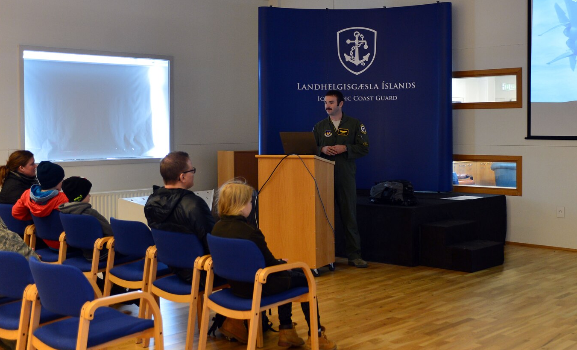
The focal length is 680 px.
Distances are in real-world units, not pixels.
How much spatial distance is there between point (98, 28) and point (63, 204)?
14.0 feet

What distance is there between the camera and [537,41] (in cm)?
738

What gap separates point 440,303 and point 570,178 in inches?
117

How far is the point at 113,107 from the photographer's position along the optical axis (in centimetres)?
880

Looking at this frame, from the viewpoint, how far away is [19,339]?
3.27 m

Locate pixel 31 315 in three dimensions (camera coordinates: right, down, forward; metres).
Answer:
(-1.20, 0.66, 3.25)

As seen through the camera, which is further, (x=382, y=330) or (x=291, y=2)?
(x=291, y=2)

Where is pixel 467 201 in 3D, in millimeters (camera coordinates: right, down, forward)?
(1914, 284, 7154)

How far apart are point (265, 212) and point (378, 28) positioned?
10.9ft

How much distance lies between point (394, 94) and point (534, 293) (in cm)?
348

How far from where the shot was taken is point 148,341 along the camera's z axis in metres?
4.35

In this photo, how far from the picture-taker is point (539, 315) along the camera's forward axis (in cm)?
483

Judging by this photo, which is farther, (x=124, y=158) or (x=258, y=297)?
(x=124, y=158)

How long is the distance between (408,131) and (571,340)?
14.0 feet

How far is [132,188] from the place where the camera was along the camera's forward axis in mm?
8925

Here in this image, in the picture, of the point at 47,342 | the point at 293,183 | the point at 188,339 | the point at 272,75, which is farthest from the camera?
the point at 272,75

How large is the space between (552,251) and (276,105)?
3754mm

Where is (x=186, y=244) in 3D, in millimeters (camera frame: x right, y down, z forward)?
(-599, 412, 4042)

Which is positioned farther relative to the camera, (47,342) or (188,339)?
(188,339)

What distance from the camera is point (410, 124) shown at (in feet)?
26.8

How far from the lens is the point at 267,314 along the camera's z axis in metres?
4.79

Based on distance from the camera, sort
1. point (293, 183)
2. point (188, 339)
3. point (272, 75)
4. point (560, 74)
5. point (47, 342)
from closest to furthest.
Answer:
point (47, 342) → point (188, 339) → point (293, 183) → point (560, 74) → point (272, 75)

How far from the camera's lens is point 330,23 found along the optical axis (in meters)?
8.58
